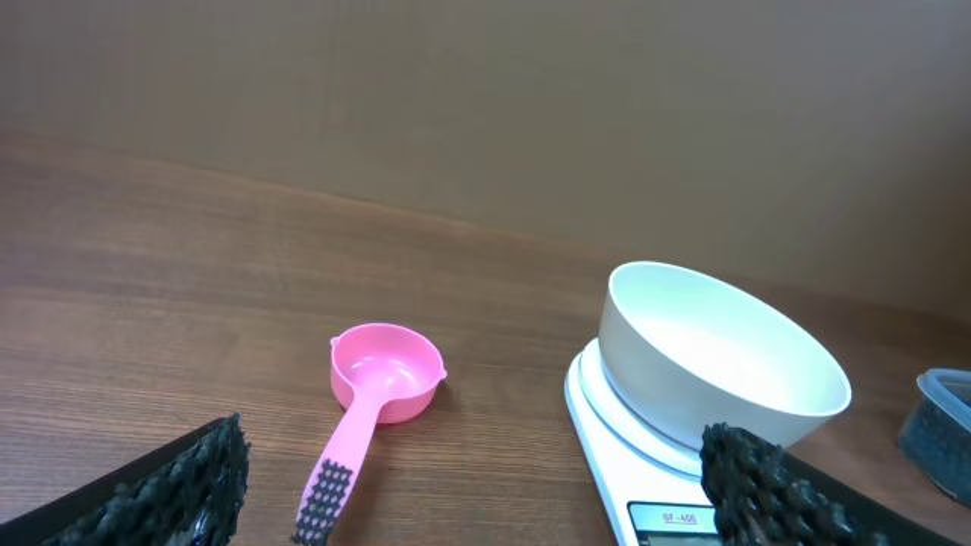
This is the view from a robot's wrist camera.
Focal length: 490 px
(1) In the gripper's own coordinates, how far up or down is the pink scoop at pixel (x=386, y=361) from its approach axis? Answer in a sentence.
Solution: The up/down move of the end effector in its own frame that lines it up with the pink scoop at pixel (x=386, y=361) is 14.0 centimeters down.
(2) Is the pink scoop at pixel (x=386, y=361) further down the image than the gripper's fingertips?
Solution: No.
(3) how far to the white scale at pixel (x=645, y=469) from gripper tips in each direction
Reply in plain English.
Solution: 10.2 centimeters right, 17.8 centimeters down and 15.6 centimeters forward in the hand's frame.
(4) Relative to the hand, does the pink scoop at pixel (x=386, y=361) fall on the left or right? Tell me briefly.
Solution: Left, I think.
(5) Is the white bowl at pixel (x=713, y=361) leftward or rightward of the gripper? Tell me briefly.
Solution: Right, that's it.
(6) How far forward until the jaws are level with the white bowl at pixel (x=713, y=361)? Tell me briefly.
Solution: Still 25.9 centimeters.
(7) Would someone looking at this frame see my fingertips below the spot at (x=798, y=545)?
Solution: No.
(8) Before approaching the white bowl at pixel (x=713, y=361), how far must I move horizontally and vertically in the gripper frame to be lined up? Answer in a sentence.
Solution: To line the gripper up with the white bowl at pixel (x=713, y=361) in its own frame, it should move 18.7 centimeters right and 16.9 centimeters down.
